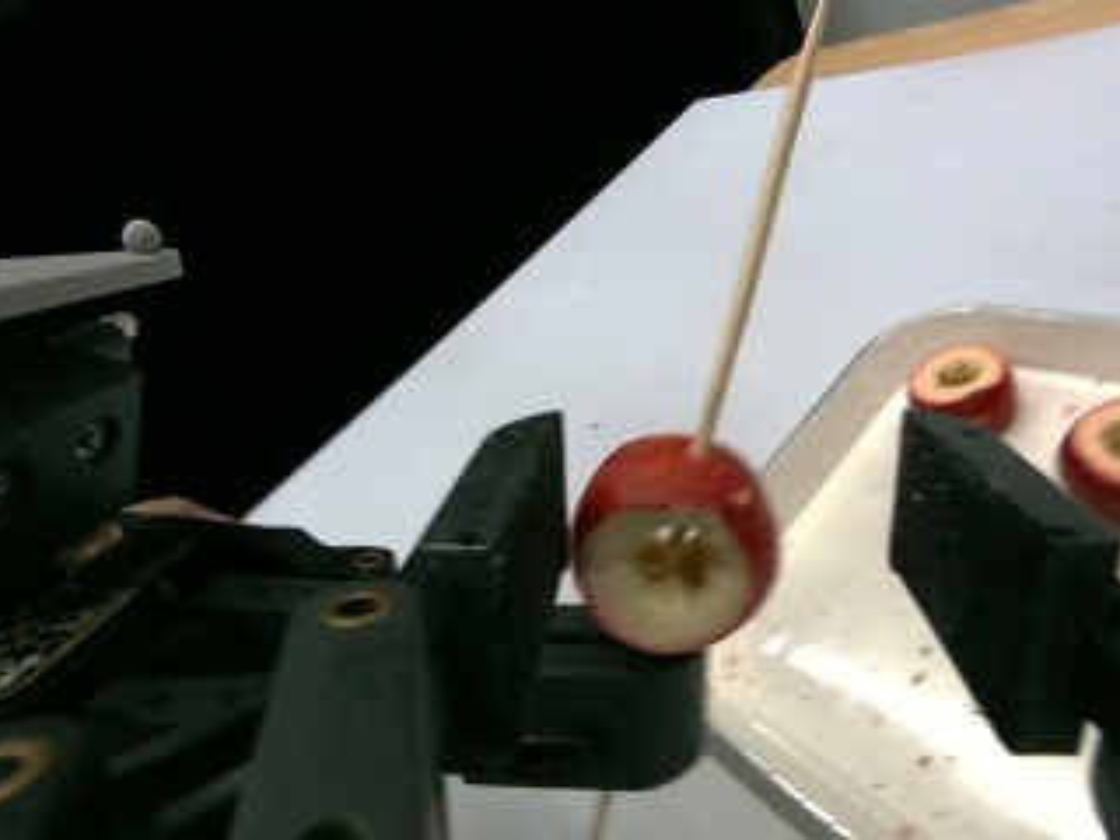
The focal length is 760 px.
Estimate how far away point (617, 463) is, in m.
0.10
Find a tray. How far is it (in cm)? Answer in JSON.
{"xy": [852, 729], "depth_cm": 18.0}
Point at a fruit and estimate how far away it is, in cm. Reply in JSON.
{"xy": [670, 526], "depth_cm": 10.3}
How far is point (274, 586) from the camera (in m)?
0.14
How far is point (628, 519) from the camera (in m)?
0.10
